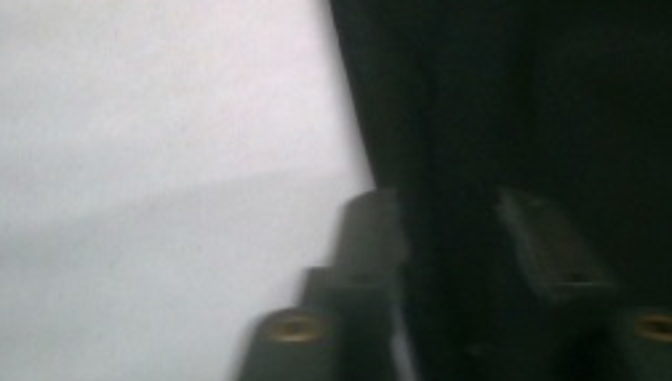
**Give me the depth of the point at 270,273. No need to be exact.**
0.12 m

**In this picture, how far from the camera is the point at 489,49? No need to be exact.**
0.13 m

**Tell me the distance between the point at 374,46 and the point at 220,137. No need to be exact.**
0.04 m

